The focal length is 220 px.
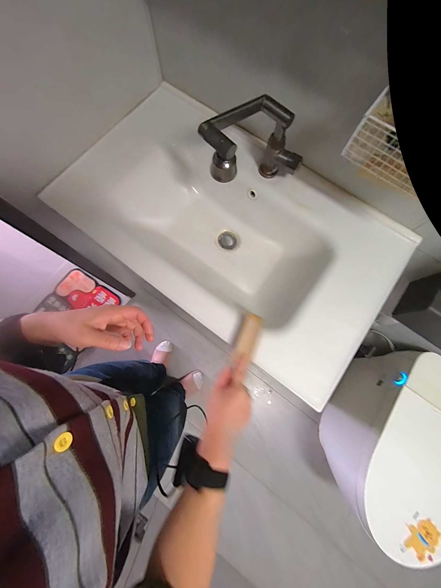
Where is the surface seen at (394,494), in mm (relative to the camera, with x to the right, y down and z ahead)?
(584, 674, 747)

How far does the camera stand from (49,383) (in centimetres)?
22.7

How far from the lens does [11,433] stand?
0.184 meters

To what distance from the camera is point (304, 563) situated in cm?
102.3

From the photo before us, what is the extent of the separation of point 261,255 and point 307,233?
13.6cm

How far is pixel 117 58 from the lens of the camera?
2.161 feet

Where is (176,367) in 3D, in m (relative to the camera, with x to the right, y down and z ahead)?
(-0.242, 0.406, 1.228)

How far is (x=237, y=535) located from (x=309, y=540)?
34.5 centimetres

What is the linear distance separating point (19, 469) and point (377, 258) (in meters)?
0.683

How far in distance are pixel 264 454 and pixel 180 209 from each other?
49.02 inches

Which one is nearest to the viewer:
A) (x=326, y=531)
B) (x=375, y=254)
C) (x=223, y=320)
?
(x=223, y=320)

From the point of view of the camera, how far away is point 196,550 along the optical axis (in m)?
0.273

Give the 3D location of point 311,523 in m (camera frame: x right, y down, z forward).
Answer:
(0.440, 1.111, 1.076)

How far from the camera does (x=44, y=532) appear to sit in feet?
0.519

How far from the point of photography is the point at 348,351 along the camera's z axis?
1.534 ft

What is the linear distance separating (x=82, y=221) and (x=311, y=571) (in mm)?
1674

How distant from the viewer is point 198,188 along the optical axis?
651mm

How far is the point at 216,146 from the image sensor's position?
38.1 cm

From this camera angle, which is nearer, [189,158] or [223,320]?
[223,320]

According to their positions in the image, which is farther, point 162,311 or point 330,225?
point 162,311

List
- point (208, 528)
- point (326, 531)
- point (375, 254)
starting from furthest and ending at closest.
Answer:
1. point (326, 531)
2. point (375, 254)
3. point (208, 528)
